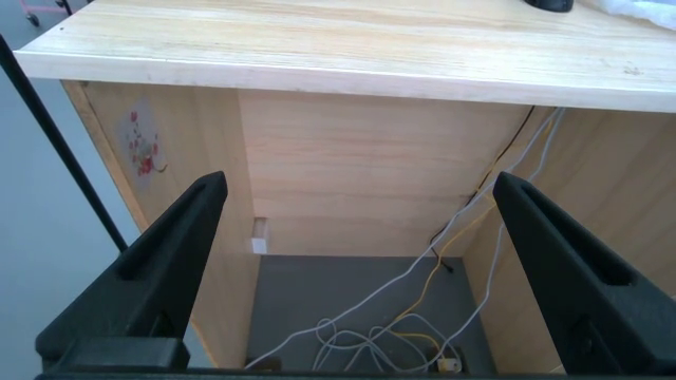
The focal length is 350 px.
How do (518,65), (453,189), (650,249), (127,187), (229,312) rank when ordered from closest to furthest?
(518,65) < (127,187) < (650,249) < (229,312) < (453,189)

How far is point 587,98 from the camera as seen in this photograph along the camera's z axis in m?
0.272

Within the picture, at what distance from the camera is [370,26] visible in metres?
0.308

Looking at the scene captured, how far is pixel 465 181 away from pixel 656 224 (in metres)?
0.429

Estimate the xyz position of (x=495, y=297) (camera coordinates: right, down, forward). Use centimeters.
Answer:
(47.4, 30.3, 102.9)

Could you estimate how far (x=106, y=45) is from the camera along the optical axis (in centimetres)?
25.1

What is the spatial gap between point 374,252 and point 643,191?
29.55 inches

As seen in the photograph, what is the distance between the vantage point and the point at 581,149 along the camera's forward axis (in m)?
0.731

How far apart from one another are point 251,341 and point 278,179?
18.64 inches

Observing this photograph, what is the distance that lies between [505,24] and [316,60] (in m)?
0.209

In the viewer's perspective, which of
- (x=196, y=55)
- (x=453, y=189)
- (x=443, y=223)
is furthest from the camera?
(x=443, y=223)

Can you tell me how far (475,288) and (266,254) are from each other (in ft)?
2.272

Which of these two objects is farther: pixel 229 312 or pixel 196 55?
pixel 229 312

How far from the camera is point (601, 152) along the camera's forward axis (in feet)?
2.245

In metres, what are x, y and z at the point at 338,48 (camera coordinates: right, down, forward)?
(0.002, -0.114, 0.271)

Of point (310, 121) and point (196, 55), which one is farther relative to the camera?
point (310, 121)

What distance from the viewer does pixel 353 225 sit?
3.569ft

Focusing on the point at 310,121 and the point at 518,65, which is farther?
the point at 310,121

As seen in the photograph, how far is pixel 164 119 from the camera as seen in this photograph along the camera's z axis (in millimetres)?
399

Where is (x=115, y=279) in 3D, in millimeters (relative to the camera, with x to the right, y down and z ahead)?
(-51, 20, 81)

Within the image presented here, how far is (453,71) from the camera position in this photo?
0.265 metres

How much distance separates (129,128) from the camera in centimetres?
32.9

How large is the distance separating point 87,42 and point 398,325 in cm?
102.6
